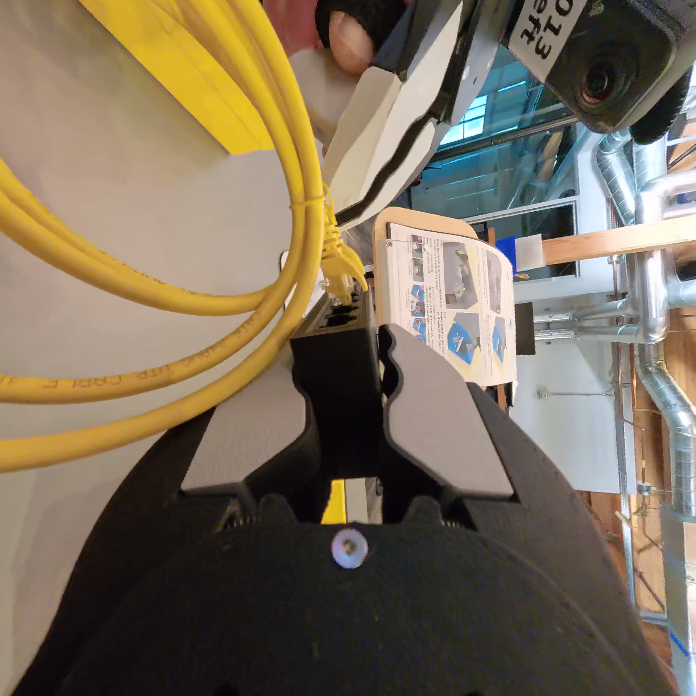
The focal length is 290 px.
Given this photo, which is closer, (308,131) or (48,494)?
(308,131)

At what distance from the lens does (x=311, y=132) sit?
8.9 cm

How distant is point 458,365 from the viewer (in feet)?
1.73

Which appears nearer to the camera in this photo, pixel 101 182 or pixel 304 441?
pixel 304 441

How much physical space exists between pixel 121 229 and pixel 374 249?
333 mm

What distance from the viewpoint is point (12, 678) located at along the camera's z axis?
0.18 meters

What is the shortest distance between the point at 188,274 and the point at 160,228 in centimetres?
5.0

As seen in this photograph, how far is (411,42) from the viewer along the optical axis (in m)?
0.10

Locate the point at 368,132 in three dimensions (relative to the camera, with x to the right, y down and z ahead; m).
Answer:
(0.008, -0.082, 0.112)

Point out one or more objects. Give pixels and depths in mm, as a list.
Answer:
- plug [339,274]: 113 mm
- board [448,301]: 529 mm
- black switch [335,373]: 87 mm

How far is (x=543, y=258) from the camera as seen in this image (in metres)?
1.56

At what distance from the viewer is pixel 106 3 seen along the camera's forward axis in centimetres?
23.3

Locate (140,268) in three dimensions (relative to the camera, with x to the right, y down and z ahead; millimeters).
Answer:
(-191, -73, 269)

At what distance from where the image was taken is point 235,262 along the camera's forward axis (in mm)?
389

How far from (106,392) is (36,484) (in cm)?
20.7

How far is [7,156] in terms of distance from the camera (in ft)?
0.63

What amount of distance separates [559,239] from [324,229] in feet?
10.06

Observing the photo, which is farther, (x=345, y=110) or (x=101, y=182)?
(x=101, y=182)
